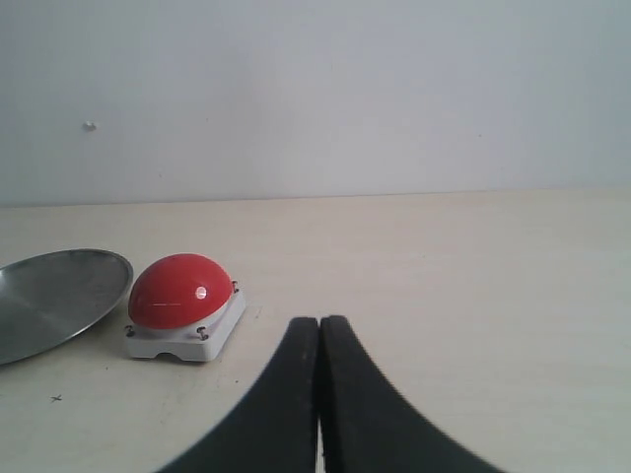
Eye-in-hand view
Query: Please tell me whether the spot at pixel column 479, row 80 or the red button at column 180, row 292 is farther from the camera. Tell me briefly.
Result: The spot at pixel column 479, row 80 is further.
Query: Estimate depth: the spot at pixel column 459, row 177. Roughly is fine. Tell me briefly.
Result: I'd estimate 0.67 meters.
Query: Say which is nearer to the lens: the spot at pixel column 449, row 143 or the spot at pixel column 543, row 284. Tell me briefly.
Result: The spot at pixel column 543, row 284, by the look of it.
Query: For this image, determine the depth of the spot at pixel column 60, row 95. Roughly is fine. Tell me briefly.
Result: 0.72 meters, roughly.
